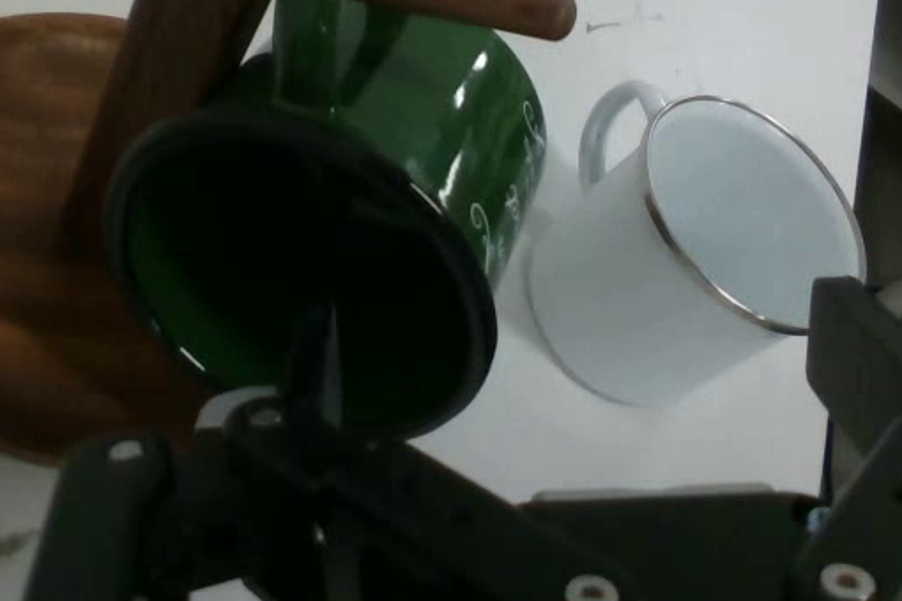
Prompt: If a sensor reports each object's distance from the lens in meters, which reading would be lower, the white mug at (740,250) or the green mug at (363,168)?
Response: The green mug

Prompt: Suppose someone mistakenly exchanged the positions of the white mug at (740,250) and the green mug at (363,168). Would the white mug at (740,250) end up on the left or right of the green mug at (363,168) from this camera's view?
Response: Left

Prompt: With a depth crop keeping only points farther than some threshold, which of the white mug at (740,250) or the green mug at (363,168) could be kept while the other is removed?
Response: The white mug

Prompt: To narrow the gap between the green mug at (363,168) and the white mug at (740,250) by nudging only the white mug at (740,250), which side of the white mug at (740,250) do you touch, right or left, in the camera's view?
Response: Right

